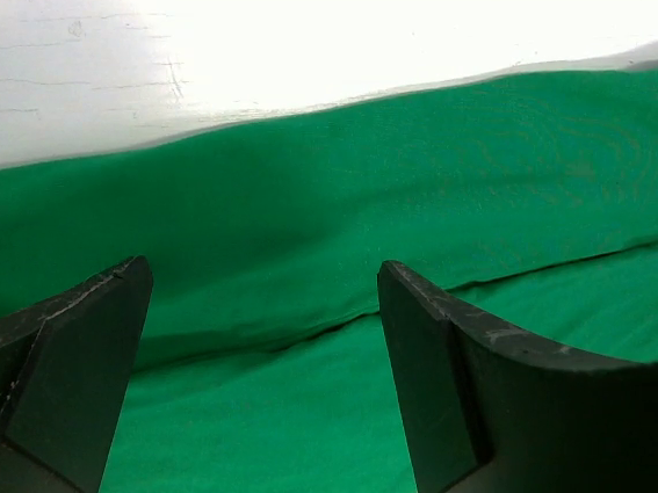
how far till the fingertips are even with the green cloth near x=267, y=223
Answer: 2.3 cm
